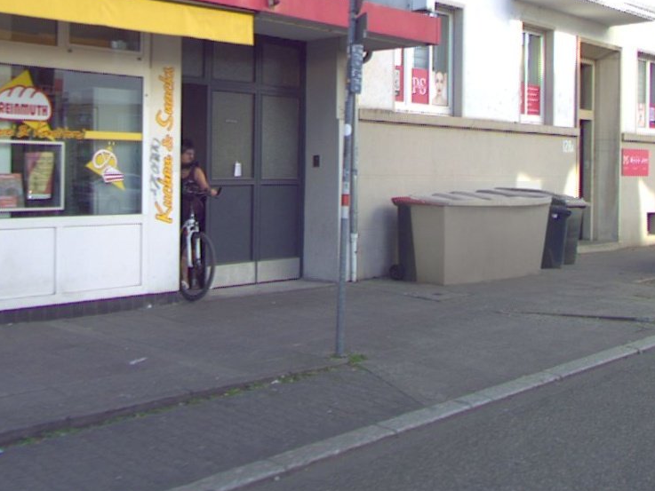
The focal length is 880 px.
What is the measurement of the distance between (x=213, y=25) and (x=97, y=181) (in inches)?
75.2

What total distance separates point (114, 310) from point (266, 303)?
1.63 metres

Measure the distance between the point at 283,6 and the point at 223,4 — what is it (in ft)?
2.55

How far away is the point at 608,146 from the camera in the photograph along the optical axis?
1810 cm

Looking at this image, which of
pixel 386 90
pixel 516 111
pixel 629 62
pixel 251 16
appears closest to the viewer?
pixel 251 16

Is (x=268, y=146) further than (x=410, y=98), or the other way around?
(x=410, y=98)

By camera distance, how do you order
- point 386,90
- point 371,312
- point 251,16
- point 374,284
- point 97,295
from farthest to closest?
1. point 386,90
2. point 374,284
3. point 251,16
4. point 371,312
5. point 97,295

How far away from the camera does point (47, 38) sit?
306 inches

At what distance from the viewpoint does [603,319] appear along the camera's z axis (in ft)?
31.7

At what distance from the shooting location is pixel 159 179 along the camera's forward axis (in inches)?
354

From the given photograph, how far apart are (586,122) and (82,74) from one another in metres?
11.4

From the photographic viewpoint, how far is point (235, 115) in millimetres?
10513

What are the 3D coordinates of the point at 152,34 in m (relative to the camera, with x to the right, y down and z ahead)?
(-1.77, -2.07, 8.74)

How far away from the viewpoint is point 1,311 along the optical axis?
7.59 meters

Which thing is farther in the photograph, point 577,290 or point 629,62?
point 629,62

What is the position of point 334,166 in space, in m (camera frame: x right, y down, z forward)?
(0.07, -0.96, 11.35)

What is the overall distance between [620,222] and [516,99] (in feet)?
15.0

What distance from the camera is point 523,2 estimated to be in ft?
48.4

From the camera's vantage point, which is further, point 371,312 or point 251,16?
point 251,16

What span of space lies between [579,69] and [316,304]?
29.8 feet

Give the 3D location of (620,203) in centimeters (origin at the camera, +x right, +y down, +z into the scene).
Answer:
(542, -80, 1812)

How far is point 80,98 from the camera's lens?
857cm

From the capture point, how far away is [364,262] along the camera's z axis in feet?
38.6
